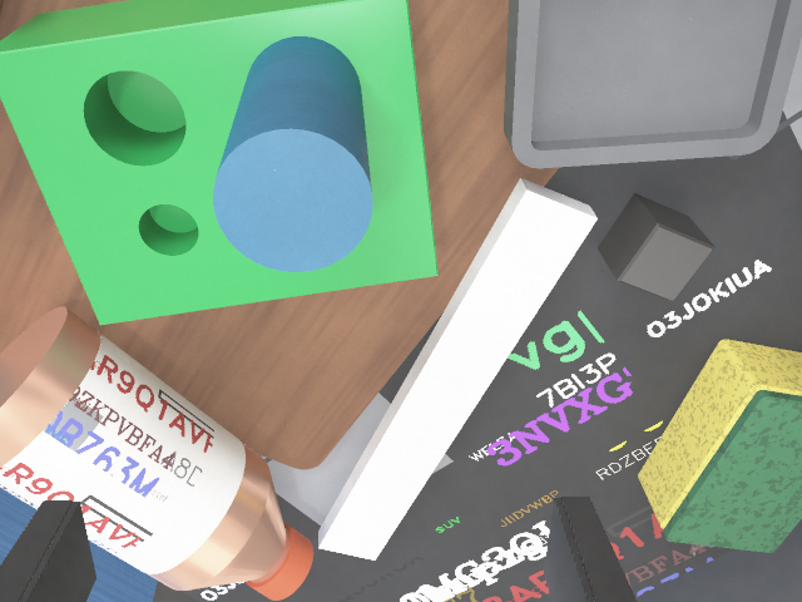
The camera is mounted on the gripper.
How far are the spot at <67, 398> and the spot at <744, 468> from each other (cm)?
27
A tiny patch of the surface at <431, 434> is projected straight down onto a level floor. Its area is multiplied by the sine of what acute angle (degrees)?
90
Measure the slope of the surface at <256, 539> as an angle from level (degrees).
55
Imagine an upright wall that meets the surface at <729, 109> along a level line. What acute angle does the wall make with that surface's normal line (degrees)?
0
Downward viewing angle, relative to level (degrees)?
56
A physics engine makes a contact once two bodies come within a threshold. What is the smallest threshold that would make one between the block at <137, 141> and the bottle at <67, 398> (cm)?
2
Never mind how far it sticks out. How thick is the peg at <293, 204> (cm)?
3
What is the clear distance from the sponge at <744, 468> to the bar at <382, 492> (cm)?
9
